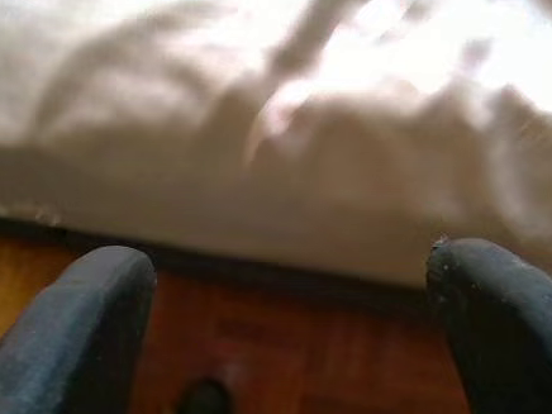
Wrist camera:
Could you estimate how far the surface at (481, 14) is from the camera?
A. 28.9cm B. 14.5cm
A
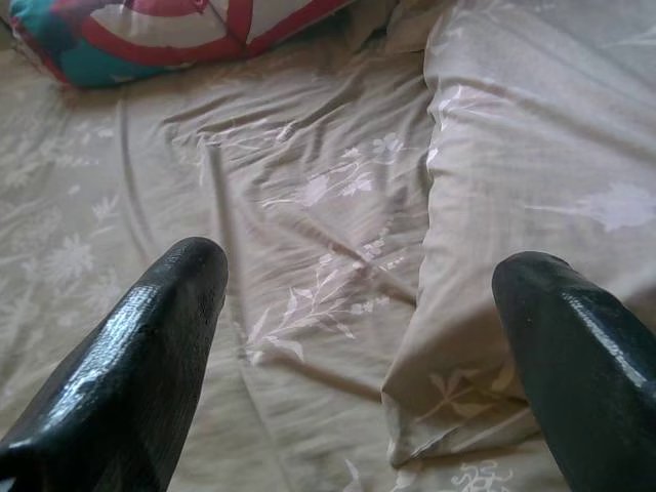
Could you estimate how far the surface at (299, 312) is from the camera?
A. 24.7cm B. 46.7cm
B
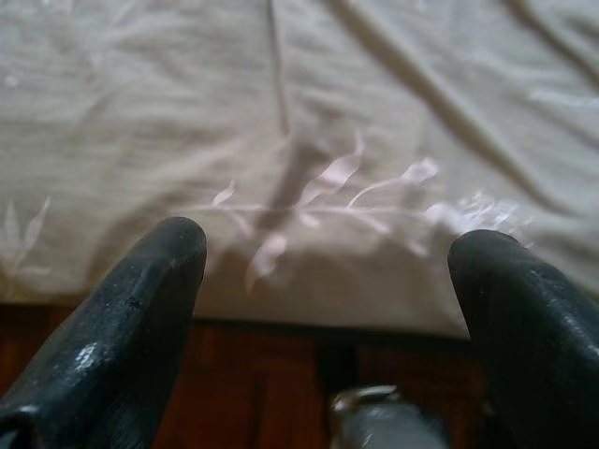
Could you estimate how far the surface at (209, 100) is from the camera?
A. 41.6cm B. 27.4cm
B
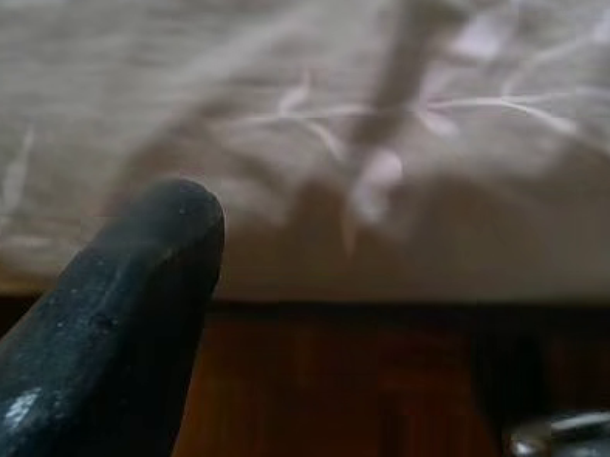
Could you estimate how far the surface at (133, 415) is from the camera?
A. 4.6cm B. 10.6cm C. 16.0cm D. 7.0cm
D
